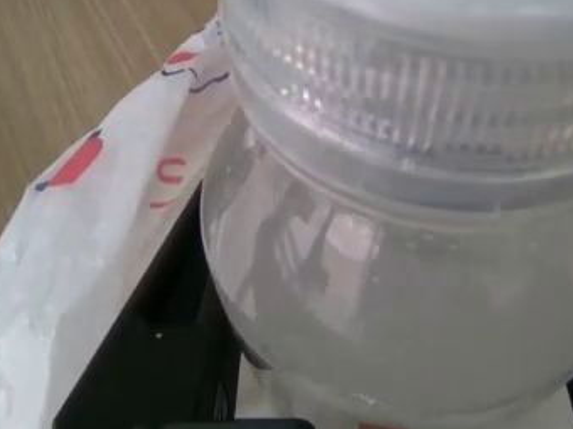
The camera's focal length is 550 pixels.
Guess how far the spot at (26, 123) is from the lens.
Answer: It's 30.3 cm away.
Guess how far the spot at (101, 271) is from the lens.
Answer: It's 15.6 cm away.
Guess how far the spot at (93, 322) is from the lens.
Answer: It's 14.9 cm away.
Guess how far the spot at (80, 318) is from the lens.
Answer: It's 15.0 cm away.
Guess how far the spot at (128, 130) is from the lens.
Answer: It's 18.2 cm away.
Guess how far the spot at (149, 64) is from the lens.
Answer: It's 31.8 cm away.
